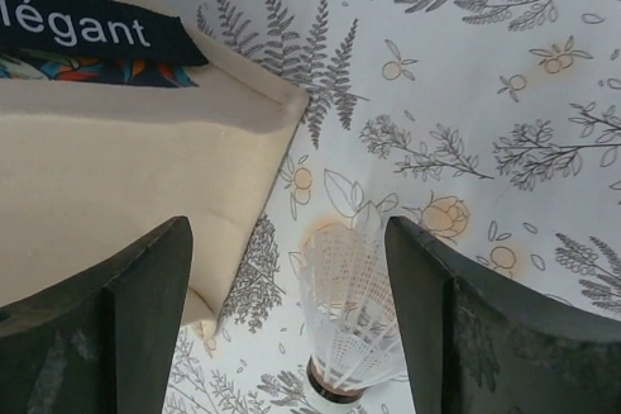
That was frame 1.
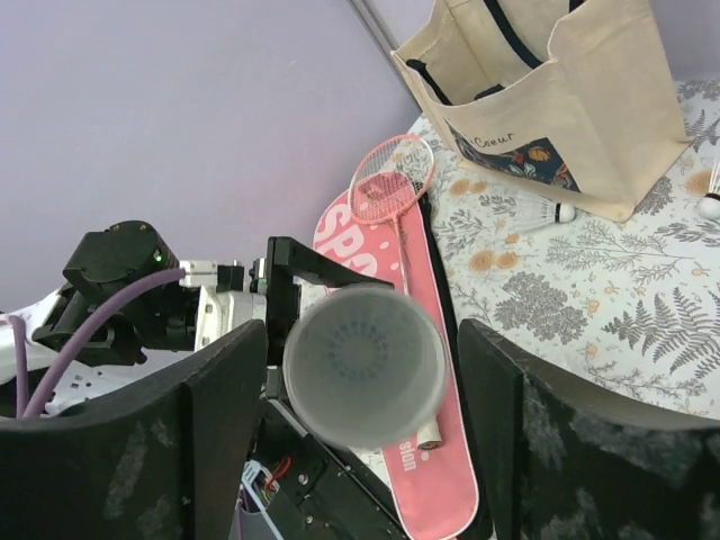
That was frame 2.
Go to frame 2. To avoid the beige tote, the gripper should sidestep left.
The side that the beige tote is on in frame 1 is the left.
